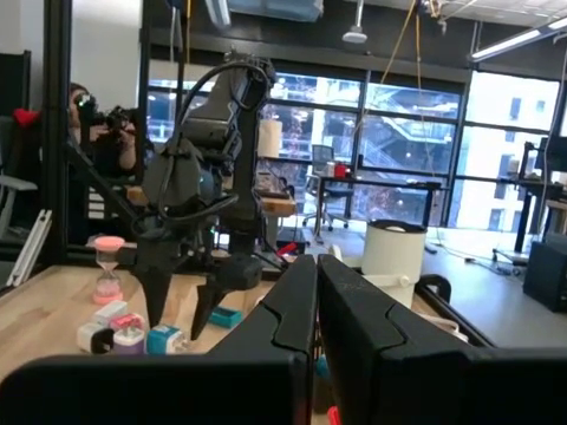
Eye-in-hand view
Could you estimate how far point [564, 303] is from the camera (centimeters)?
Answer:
Its depth is about 290.9 centimeters.
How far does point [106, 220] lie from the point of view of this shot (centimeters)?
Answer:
179.8 centimeters.
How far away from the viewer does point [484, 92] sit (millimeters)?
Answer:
4583 millimeters, roughly.
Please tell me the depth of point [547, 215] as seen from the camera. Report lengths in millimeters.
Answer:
Maybe 3570 millimeters.
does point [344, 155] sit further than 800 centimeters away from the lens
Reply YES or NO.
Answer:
NO
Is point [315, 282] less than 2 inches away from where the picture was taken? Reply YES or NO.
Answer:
NO
